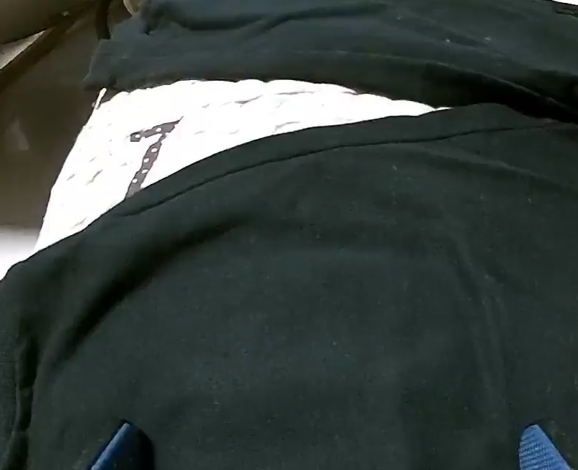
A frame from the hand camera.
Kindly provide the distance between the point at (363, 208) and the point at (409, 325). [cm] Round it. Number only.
4
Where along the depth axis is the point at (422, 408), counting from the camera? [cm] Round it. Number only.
10
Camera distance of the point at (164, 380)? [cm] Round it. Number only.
11
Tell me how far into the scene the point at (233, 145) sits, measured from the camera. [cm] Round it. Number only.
17
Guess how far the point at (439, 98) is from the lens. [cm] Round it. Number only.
18
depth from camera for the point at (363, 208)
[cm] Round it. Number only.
14
